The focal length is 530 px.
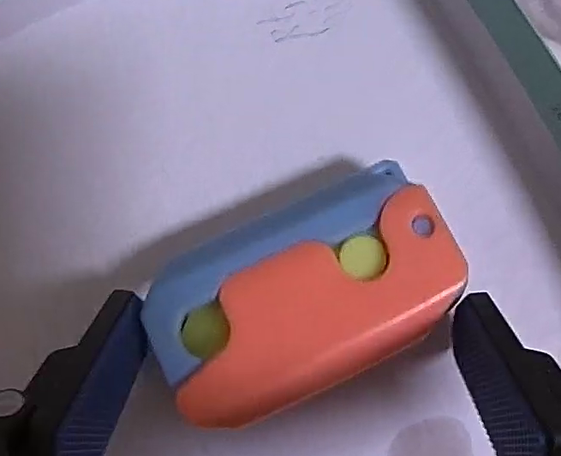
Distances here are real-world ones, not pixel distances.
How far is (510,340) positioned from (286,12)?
11.4 cm

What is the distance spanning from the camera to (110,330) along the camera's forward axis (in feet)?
0.329

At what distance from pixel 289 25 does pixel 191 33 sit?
3.0 cm

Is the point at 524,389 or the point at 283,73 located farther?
the point at 283,73

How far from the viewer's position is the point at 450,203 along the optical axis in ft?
0.451

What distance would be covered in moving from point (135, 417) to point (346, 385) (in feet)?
0.176

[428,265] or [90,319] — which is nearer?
[428,265]

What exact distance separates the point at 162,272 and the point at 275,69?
6.9 cm

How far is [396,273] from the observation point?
0.110 metres

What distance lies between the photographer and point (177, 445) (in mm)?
124

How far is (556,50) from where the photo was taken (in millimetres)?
151

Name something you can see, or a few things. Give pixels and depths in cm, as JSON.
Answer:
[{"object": "tray", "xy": [500, 34], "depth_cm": 13.0}]

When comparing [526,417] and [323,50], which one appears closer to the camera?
[526,417]

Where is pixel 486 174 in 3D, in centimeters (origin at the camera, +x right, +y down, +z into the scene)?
(5.8, -1.4, 13.9)

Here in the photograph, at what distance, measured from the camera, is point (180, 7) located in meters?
0.151

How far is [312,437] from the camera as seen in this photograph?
0.124 metres

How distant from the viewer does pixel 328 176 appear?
139 millimetres

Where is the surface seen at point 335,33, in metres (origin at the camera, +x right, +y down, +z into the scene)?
(0.016, -0.058, 0.149)
